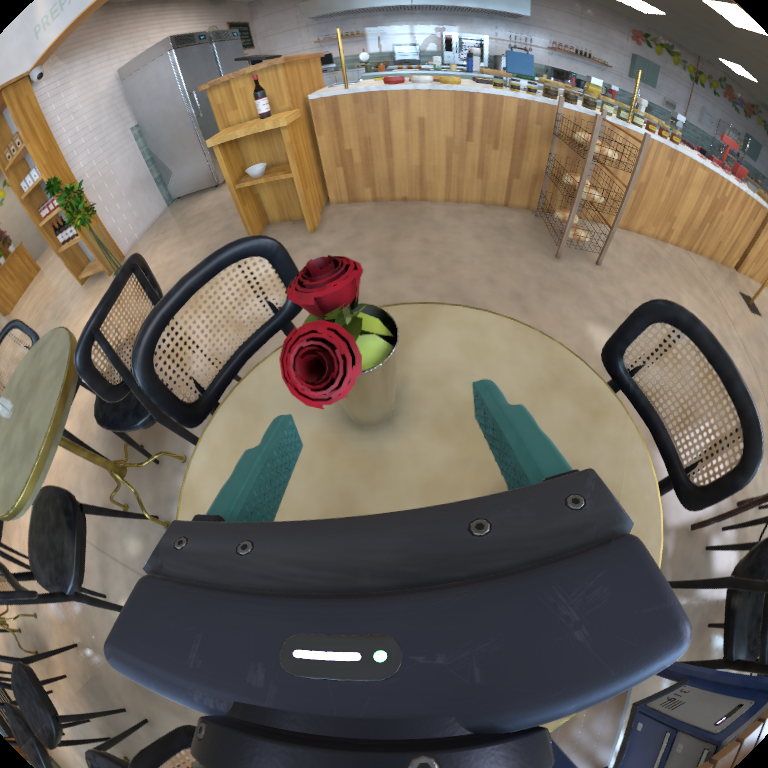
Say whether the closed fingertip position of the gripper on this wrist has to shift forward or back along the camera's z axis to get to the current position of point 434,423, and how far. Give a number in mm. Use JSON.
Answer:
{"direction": "forward", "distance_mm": 232}

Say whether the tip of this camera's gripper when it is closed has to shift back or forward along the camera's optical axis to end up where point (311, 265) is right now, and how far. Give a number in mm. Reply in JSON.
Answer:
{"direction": "forward", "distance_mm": 82}

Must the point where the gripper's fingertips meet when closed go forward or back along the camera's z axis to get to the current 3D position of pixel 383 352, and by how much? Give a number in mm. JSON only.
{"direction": "forward", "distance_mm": 127}

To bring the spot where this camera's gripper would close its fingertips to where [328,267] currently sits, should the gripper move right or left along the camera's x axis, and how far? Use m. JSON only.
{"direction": "left", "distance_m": 0.042}

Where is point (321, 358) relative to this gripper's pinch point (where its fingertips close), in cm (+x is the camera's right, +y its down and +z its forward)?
(-4.2, -3.3, 5.9)

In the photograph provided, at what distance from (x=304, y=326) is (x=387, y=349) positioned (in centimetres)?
8.9

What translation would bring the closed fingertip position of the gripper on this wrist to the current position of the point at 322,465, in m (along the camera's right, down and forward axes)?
(-0.074, 0.084, 0.216)

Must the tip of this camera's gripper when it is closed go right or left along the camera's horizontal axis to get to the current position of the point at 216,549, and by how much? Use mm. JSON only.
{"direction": "left", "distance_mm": 38}

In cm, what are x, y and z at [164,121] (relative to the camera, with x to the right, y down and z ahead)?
(-235.4, -281.5, 190.3)

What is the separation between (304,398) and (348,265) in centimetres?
11.4

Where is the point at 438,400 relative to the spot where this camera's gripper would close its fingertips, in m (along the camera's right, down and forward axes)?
(0.071, 0.006, 0.248)

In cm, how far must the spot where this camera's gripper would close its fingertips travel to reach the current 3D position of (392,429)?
23.7

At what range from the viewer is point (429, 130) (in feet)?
5.063

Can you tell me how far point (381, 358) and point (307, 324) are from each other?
0.265ft

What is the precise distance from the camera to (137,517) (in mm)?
917

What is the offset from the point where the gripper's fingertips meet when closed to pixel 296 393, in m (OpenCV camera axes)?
(-0.064, -0.009, 0.073)

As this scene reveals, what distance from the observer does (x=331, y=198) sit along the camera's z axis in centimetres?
207.1

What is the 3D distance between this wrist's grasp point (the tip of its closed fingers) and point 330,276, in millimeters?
129

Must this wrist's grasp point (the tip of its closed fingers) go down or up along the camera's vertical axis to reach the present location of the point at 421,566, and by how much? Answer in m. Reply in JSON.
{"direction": "down", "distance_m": 0.017}

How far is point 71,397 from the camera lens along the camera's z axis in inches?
20.56
